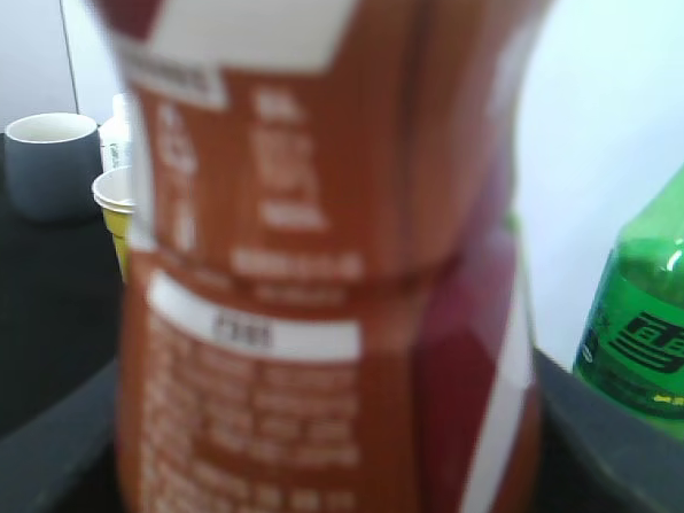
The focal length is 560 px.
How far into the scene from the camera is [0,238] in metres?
0.50

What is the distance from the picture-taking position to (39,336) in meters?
0.40

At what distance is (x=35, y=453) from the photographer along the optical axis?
67mm

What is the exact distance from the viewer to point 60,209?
51.6cm

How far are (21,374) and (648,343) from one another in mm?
361

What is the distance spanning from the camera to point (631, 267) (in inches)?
9.23

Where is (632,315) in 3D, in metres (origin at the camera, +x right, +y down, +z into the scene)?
(0.119, 0.024, 0.234)

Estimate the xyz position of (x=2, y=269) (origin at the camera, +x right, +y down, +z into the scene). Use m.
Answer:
(-0.276, 0.010, 0.461)

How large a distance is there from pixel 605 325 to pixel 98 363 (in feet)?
1.00

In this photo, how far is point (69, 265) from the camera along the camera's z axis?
46.3 centimetres

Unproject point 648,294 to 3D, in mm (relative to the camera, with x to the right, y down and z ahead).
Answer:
(122, 15, 227)

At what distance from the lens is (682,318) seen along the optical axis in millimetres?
220

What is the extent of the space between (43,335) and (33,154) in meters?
0.19

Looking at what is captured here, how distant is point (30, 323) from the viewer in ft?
1.34

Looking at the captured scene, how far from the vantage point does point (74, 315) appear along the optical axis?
1.360 feet
